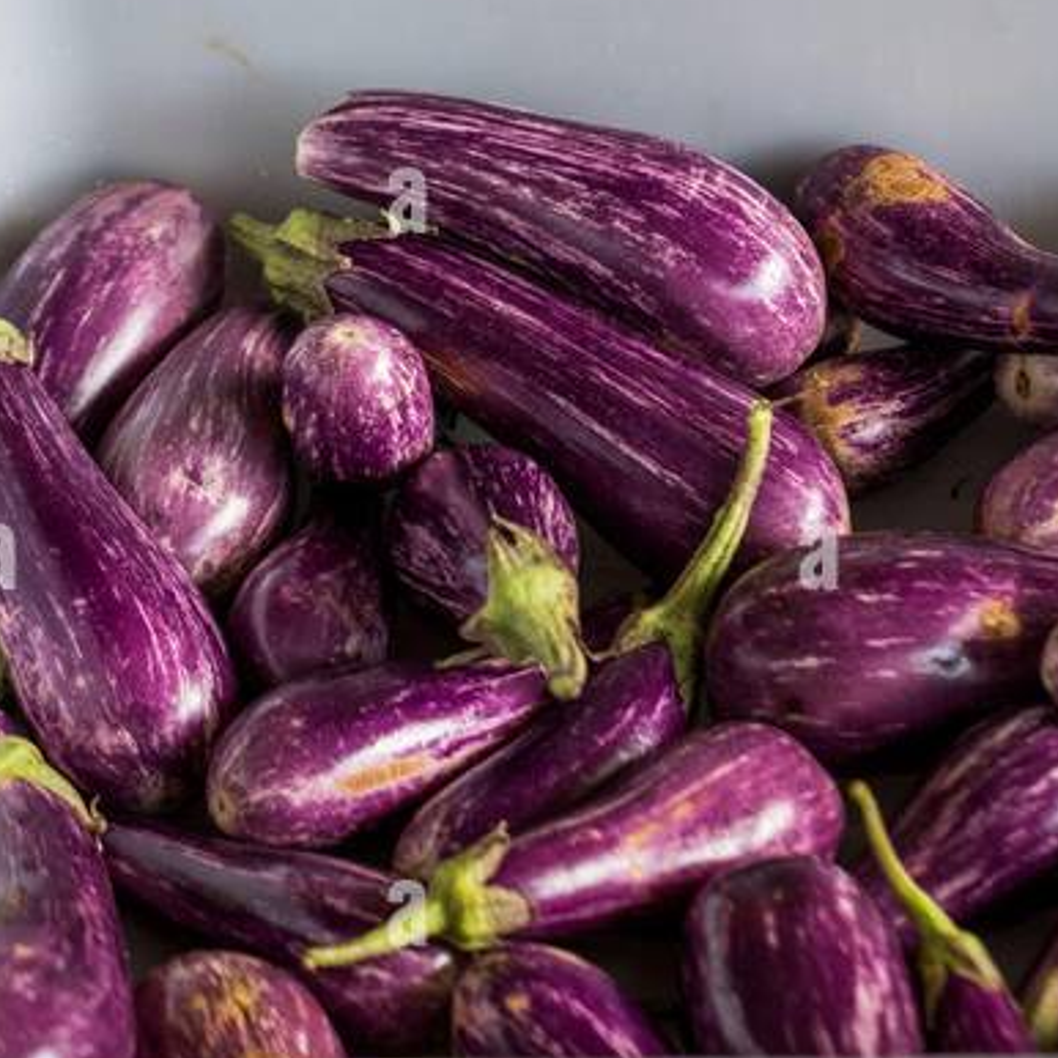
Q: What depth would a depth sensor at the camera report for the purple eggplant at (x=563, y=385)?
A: Roughly 725mm from the viewpoint.
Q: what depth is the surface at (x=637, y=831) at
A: Roughly 632mm.
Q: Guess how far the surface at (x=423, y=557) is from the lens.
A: Close to 704mm.
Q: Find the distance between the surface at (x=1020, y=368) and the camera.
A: About 755mm from the camera.
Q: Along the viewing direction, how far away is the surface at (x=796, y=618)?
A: About 674mm.
